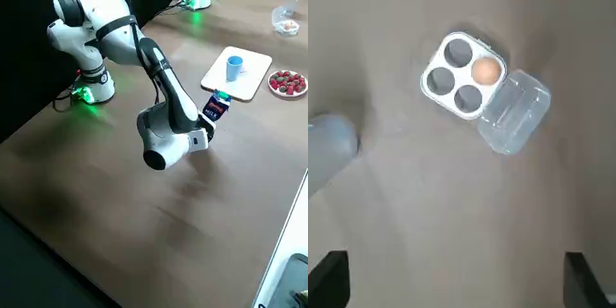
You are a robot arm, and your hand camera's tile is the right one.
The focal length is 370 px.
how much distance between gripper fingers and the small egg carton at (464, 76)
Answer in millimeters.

387

